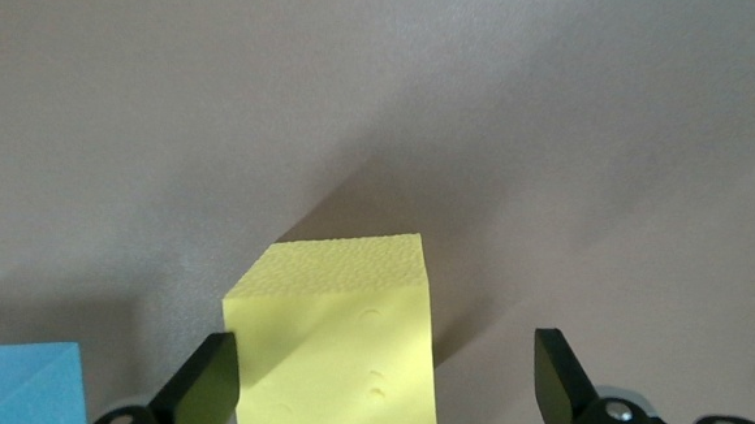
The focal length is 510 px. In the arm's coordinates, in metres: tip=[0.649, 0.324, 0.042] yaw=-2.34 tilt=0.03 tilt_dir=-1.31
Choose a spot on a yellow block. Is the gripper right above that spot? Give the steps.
Yellow block: pixel (336, 358)
Where the gripper would land: (386, 340)
Error right in the picture ~ -0.015 m
Error up in the picture ~ 0.002 m
Picture right, in the arm's axes = (cos(yaw), sin(yaw)) = (cos(-2.34), sin(-2.34)) = (-0.696, -0.718)
Picture up, in the arm's axes = (-sin(yaw), cos(yaw)) = (0.718, -0.696)
Move = error right * picture right + error up * picture up = -0.015 * (-0.696, -0.718) + 0.002 * (0.718, -0.696) = (0.012, 0.009) m
Goal = tip + move = (0.649, 0.324) + (0.012, 0.009) = (0.661, 0.333) m
Distance to move = sqrt(0.012**2 + 0.009**2) = 0.015 m
Lined up (within 0.02 m)? 0.015 < 0.02, so yes
